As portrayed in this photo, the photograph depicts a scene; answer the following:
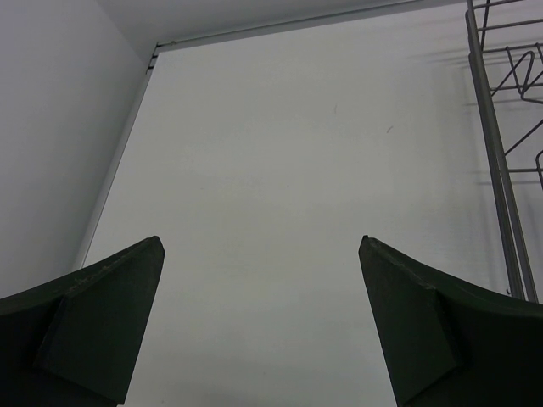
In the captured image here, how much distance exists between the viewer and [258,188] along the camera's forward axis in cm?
43.2

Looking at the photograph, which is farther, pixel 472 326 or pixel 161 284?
pixel 161 284

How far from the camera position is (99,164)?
63.1 centimetres

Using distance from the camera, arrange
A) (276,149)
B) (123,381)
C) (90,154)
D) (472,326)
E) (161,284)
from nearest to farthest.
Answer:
(472,326) < (123,381) < (161,284) < (276,149) < (90,154)

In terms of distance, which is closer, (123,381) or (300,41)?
(123,381)

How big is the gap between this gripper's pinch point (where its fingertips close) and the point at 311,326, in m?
0.226

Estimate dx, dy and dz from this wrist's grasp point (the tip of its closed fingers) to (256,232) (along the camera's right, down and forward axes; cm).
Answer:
(-1.5, 1.6, 25.5)

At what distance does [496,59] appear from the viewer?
1.386 feet

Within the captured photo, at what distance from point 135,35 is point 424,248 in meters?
0.687

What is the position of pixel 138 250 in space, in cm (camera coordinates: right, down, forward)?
(-5.1, 1.8, 12.5)

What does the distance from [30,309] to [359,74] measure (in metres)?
0.486

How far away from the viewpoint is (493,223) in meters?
0.337

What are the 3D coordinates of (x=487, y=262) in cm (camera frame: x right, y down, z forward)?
(20.9, 5.8, 32.4)

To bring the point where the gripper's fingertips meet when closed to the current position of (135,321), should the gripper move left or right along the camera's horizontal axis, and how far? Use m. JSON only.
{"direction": "left", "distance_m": 0.044}

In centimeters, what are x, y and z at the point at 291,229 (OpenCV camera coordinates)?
(2.0, 3.0, 39.4)

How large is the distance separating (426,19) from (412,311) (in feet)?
1.740

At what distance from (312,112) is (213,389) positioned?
1.192 feet

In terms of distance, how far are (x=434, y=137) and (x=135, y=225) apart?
409 mm

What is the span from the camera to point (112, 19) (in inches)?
25.86

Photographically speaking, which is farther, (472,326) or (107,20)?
(107,20)

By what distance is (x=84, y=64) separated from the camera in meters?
0.602

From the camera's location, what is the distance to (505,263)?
31.9 cm

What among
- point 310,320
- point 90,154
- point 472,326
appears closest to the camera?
point 472,326

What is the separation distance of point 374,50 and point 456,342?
49.9 centimetres

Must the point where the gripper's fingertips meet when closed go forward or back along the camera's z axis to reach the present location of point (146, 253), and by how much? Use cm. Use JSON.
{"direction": "back", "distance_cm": 1.9}

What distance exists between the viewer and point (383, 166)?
399mm

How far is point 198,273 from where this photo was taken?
404 mm
